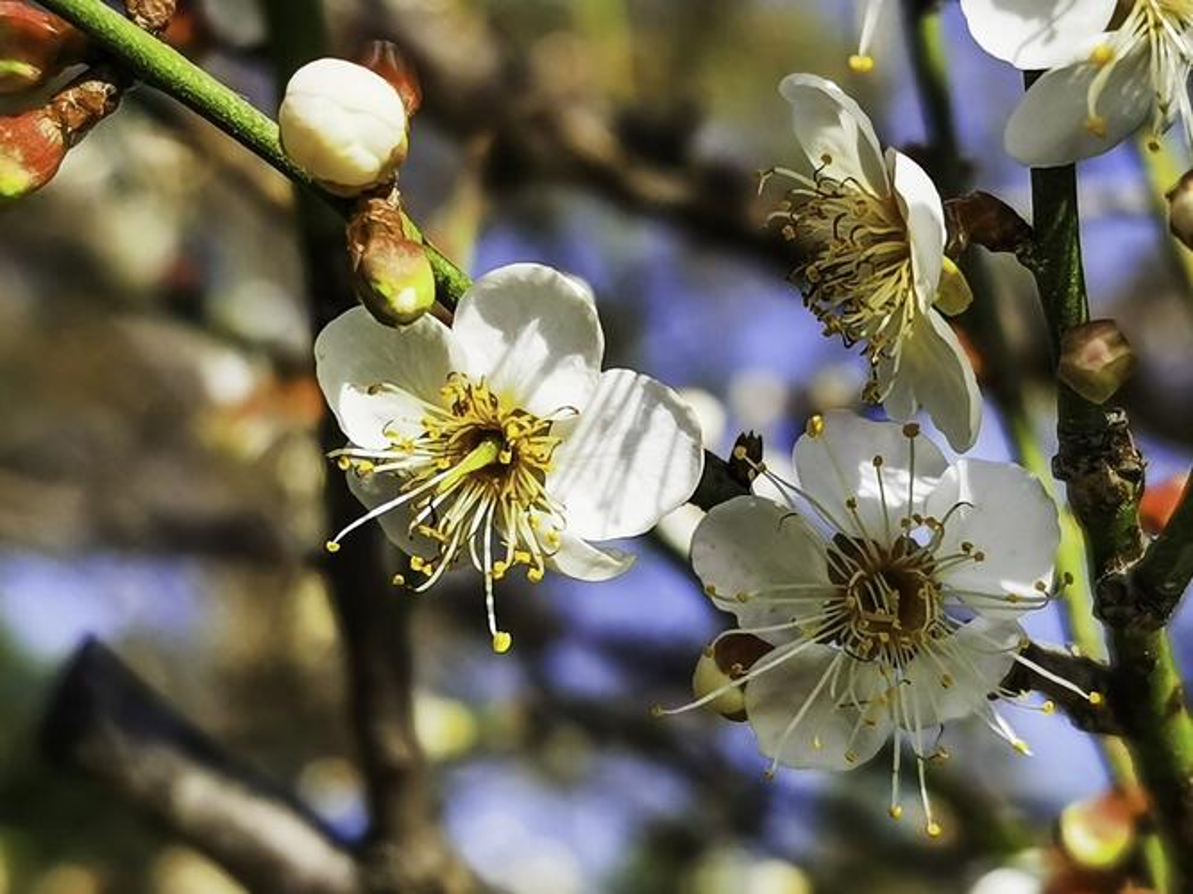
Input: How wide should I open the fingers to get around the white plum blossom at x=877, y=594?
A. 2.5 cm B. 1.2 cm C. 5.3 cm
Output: A
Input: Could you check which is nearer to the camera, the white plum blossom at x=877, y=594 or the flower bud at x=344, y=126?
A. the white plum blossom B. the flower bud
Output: B
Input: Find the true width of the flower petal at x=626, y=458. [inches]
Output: 0.4 in
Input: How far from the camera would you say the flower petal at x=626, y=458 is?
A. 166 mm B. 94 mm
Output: A
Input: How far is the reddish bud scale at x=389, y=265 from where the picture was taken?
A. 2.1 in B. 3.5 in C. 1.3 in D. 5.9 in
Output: D
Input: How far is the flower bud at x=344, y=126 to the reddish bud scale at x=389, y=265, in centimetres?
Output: 0.9 cm
